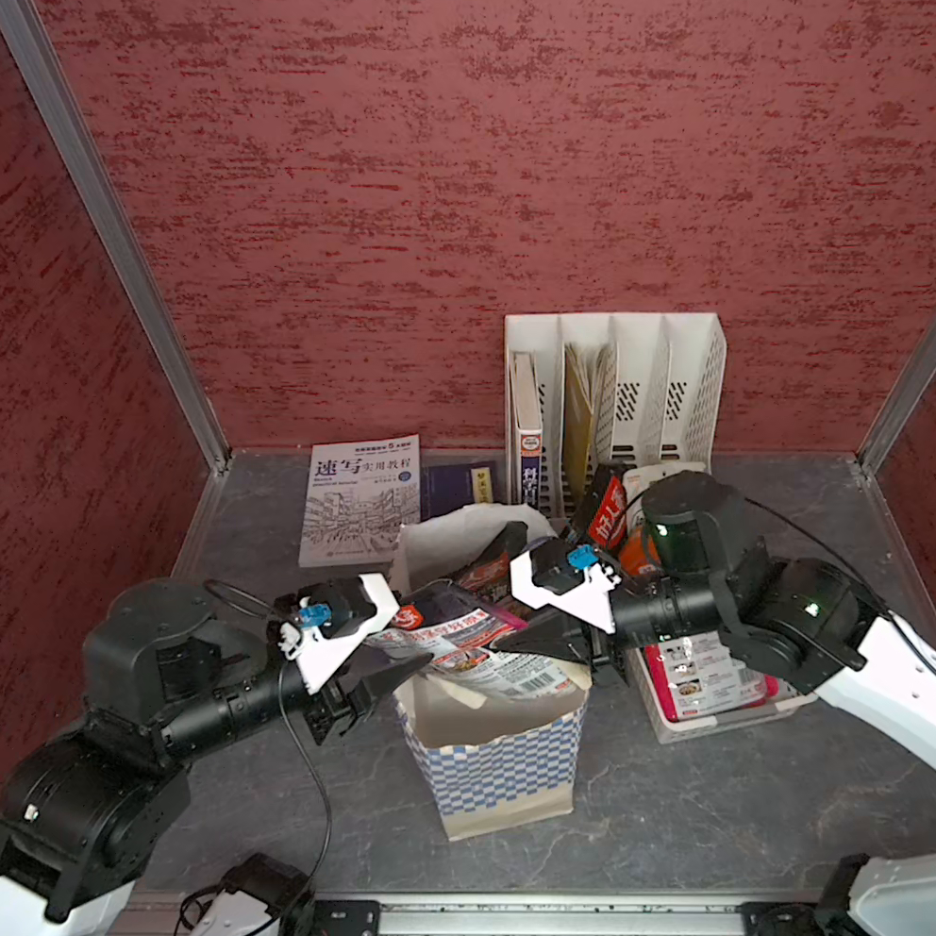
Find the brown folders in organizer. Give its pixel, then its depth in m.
(588, 397), 0.986 m
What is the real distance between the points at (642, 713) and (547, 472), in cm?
46.5
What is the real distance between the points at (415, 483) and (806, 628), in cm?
81.6
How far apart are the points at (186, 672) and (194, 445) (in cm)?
91.7
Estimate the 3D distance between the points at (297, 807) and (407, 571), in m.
0.33
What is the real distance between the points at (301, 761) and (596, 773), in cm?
38.0
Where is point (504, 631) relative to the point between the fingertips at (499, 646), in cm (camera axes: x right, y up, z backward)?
0.4, 1.6, 1.6
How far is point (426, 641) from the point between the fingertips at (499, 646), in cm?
6.4
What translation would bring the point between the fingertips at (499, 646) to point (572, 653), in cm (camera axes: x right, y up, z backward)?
6.0, 0.1, 3.2
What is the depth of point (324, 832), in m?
0.83
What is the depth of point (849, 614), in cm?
45.9
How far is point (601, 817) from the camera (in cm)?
84.2
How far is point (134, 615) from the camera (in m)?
0.40
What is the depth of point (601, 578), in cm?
50.5
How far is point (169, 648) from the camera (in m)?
0.39
